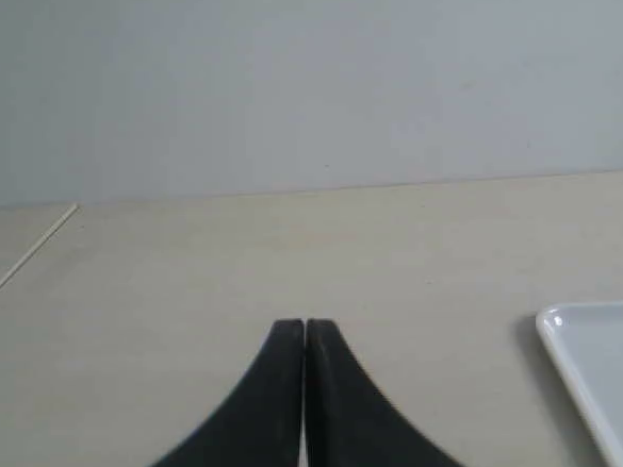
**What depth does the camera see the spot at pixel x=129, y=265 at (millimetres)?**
I'd estimate 573 millimetres.

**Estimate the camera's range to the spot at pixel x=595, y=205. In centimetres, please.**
About 59.6 centimetres.

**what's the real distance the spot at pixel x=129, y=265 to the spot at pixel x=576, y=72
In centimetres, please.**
About 55.4 centimetres apart.

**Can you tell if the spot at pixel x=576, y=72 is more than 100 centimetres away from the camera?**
No.

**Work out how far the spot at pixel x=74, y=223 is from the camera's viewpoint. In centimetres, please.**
68.3 centimetres from the camera.

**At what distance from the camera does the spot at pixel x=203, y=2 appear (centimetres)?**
The spot at pixel x=203, y=2 sits about 58.6 centimetres away.

